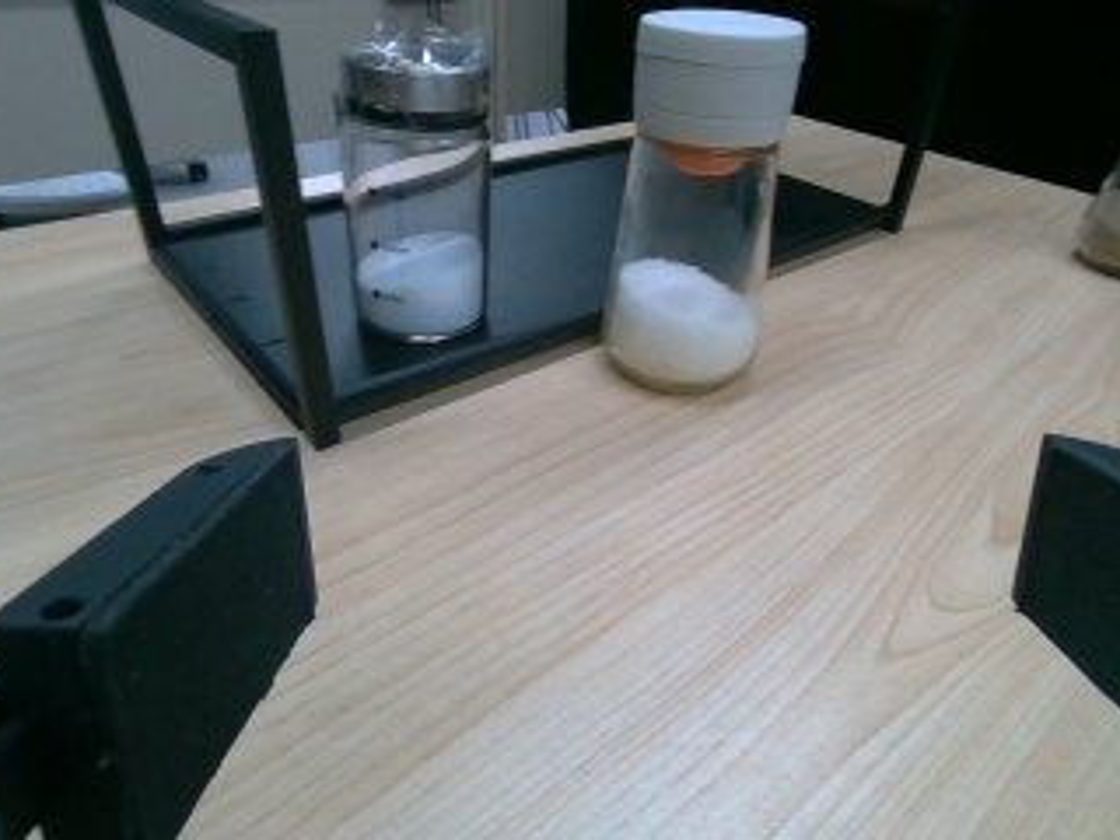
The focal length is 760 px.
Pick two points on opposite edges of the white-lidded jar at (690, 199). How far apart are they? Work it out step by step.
Physical size ≈ 5.3 cm
Opposite edges: (629, 192), (771, 209)
Size in the image = √((771 − 629)² + (209 − 192)²) = 143 px
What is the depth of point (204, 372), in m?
0.308
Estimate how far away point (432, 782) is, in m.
0.172
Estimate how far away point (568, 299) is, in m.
0.358
